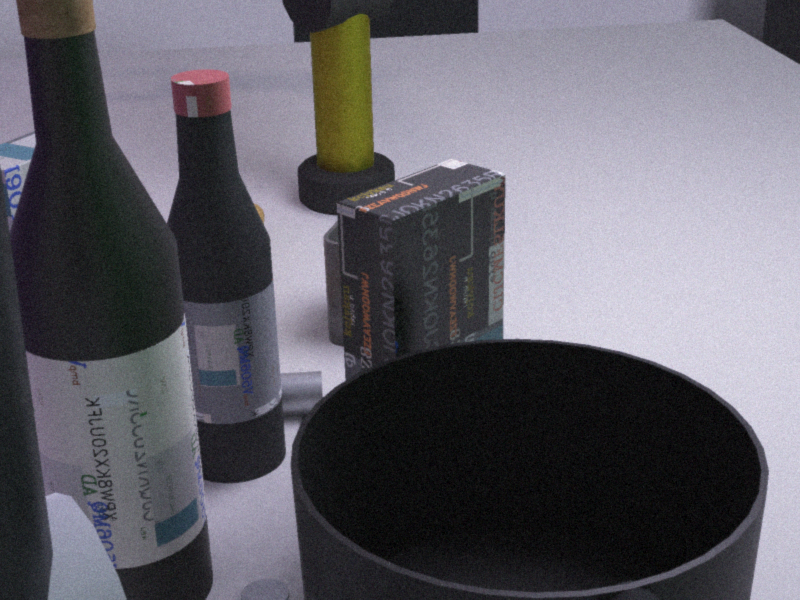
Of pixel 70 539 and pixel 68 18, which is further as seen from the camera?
pixel 68 18

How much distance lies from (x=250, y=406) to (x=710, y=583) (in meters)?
0.31

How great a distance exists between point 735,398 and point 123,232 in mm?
432

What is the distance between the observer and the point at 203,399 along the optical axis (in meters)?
0.68

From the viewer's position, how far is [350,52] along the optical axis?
1.04 m

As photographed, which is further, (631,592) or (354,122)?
(354,122)

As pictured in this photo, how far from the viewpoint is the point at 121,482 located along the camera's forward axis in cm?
55.3

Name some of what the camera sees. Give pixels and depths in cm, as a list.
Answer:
- bottle (105, 323): 52.0 cm

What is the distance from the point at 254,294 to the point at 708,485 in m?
0.26

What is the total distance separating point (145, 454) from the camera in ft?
1.81

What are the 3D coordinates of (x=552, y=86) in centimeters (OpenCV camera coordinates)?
(18.0, -25.3, 144.8)

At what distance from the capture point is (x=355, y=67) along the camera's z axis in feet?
3.43

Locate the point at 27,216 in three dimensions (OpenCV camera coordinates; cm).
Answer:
(-15.7, -3.5, 51.6)

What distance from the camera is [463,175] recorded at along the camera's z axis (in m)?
0.62

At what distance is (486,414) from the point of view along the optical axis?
0.62m

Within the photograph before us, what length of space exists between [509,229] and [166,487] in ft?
1.77

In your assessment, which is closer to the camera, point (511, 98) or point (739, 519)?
point (739, 519)

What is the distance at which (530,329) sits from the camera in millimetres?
875
